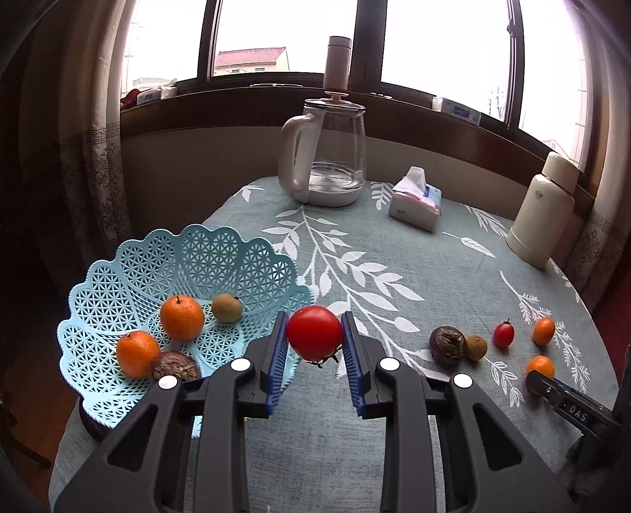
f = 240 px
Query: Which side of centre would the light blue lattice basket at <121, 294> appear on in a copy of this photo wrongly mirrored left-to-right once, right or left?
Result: right
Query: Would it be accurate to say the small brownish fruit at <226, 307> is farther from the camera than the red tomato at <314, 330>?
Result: yes
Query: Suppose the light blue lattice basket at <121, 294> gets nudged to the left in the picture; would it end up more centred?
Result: no
